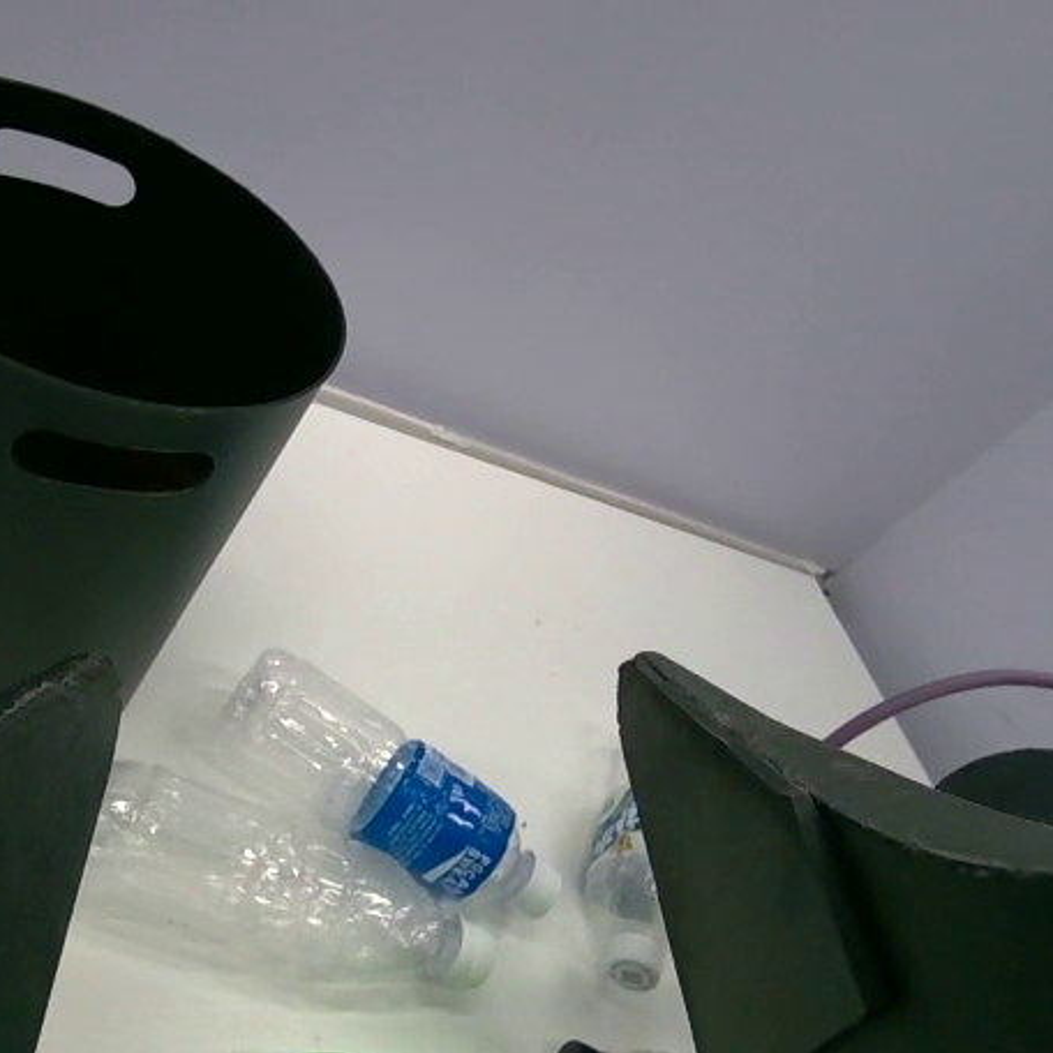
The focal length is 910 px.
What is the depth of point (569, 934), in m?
0.534
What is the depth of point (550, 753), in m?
0.628
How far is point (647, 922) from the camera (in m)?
0.526
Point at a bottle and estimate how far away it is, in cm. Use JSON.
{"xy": [271, 894], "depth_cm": 43.1}
